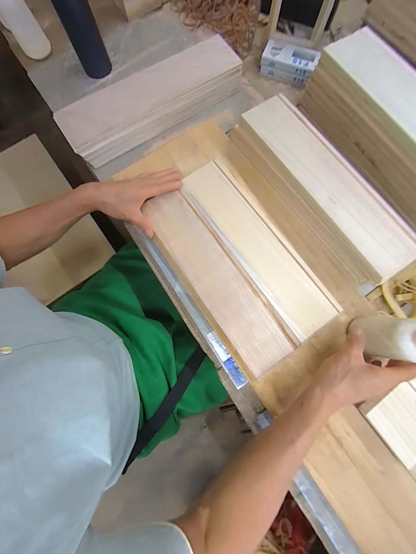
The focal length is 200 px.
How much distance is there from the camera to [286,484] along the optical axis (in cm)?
23.3

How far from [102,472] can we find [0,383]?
0.124 meters

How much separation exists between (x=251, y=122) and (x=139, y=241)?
0.309m

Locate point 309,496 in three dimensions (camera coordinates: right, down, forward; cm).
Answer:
(15.5, 33.6, 30.0)

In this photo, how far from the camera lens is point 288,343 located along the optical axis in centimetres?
32.7

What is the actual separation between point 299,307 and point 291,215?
17.7 cm

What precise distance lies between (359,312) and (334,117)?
1.246 ft

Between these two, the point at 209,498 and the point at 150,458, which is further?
the point at 150,458

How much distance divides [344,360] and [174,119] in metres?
0.541

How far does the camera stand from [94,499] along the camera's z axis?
0.546 ft

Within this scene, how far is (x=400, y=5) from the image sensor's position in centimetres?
40.0

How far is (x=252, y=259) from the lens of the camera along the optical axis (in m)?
0.361

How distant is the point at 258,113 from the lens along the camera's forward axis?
36.6cm

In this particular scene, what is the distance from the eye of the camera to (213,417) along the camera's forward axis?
924 mm

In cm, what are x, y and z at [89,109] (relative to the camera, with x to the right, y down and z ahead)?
(-22.0, -31.1, 36.4)

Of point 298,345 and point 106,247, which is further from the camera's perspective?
point 106,247

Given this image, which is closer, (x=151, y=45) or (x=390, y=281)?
(x=390, y=281)

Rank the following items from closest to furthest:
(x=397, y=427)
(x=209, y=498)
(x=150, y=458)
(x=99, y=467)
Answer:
(x=99, y=467)
(x=209, y=498)
(x=397, y=427)
(x=150, y=458)

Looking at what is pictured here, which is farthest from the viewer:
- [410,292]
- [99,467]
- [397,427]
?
[410,292]

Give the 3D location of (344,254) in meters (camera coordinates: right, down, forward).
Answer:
(0.234, -0.038, 0.338)

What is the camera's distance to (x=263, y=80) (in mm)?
464

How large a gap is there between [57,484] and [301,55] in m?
0.779

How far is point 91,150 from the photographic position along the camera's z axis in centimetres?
37.5
